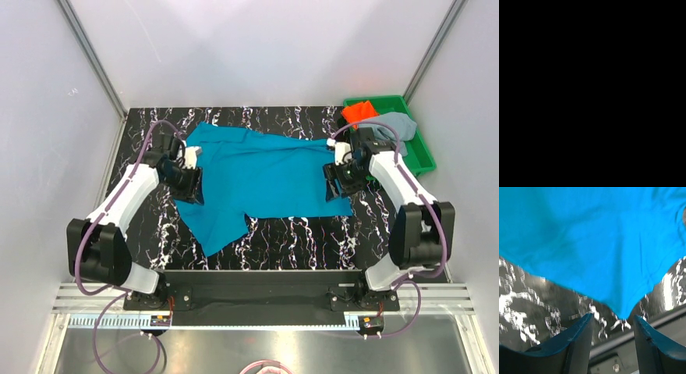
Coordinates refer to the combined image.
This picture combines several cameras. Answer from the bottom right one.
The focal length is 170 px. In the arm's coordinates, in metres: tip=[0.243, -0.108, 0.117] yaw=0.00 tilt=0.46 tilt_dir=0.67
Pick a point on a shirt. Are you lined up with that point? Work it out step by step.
Shirt: pixel (597, 240)
Where the gripper would land: (585, 267)
Gap right in the picture ≈ 0.018 m
Gap up in the picture ≈ 0.036 m
Picture right, in the arm's axes = (cos(yaw), sin(yaw)) = (cos(0.00), sin(0.00)) = (1.000, 0.000)
Picture up, in the arm's axes = (-sin(yaw), cos(yaw)) = (0.000, 1.000)
Move = gap right × picture right + gap up × picture up = 0.018 × (1.000, 0.000) + 0.036 × (0.000, 1.000) = (0.018, 0.036) m
New position = tip + move = (0.243, -0.108) + (0.018, 0.036) = (0.261, -0.072) m
Distance to move = √(0.018² + 0.036²) = 0.040 m
Lined up (within 0.02 m)? 0.040 ≥ 0.02, so no
